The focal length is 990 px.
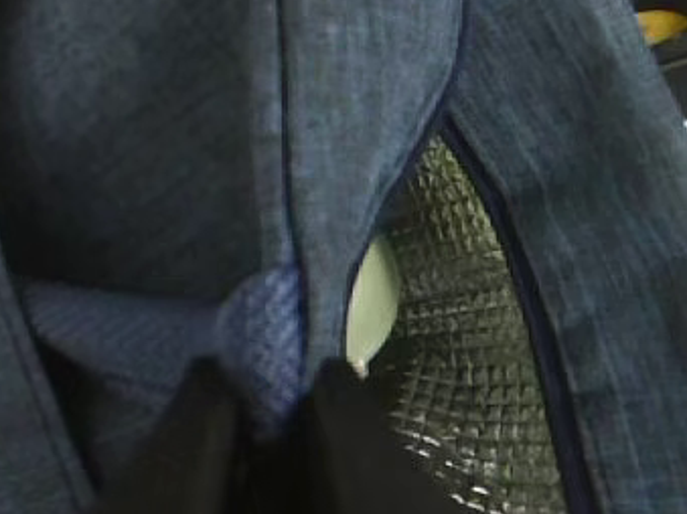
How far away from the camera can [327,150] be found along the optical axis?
4.36 inches

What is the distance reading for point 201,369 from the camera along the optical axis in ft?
0.364

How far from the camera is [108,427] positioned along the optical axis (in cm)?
12.7

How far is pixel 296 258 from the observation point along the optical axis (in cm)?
10.7

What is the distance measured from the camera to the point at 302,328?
10.6 cm

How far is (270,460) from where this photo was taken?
105mm

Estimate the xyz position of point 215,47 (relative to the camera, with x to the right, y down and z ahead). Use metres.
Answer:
(-0.015, -0.025, 0.114)

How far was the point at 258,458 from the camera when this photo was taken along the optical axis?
105 mm

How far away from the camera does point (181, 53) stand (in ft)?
0.388

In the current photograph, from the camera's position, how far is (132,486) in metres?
0.087
